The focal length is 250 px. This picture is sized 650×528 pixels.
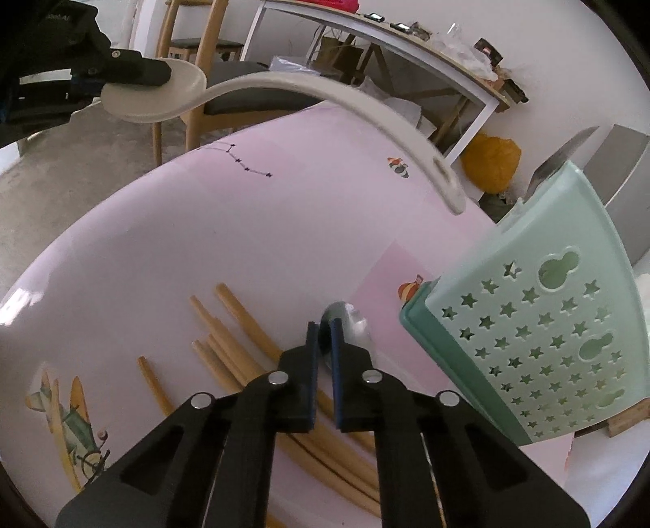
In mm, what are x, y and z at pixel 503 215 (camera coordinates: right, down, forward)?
(1323, -385, 1440)

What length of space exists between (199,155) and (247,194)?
0.066 m

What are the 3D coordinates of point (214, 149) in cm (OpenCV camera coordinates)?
(-9.7, -10.7, 19.3)

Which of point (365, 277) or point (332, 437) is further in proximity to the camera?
point (365, 277)

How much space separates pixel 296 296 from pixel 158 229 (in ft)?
0.320

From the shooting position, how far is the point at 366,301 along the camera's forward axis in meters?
0.164

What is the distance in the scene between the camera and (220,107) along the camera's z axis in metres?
0.390

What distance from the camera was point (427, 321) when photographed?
0.510 feet

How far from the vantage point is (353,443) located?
107mm

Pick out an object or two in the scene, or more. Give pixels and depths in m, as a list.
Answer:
- scattered bamboo chopsticks (241, 352): 0.111 m
- shiny metal spoon (351, 321): 0.121 m

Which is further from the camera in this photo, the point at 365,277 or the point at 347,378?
the point at 365,277

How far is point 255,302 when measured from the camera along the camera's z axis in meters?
0.133

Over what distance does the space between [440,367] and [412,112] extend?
1418mm

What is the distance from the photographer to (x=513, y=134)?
49.64 inches

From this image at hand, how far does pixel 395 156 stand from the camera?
34.0 cm

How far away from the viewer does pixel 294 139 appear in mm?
251

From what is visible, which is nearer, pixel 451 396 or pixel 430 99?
pixel 451 396

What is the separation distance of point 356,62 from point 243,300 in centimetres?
209.3
